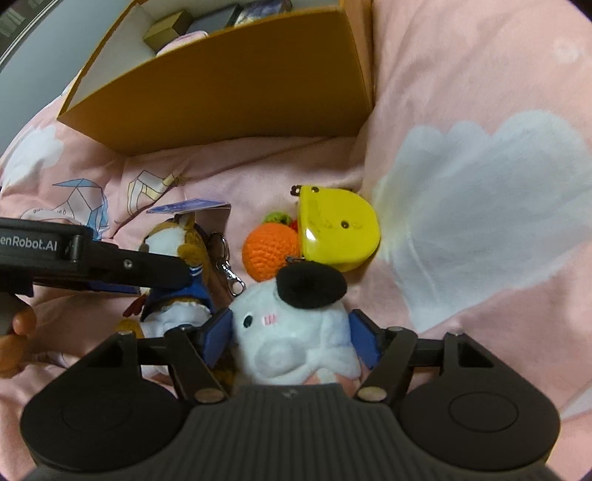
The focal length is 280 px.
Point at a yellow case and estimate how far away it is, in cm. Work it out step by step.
Pixel: (337, 229)
Edges: (332, 188), (344, 272)
Size in pixels = sqrt((344 - 332)**2 + (272 - 188)**2) = 85 px
Actual size ~ 5.1 cm
Depth = focal length * actual size / size in pixels = 280 * 5.1 / 85 = 16.8 cm
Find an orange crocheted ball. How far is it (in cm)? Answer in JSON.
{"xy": [268, 252], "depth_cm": 16.3}
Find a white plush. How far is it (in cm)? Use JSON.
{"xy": [292, 333], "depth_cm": 12.7}
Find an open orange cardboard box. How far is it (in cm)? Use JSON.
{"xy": [229, 81], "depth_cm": 14.8}
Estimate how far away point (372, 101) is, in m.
0.16
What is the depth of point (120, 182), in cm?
26.9
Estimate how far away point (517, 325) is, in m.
0.07
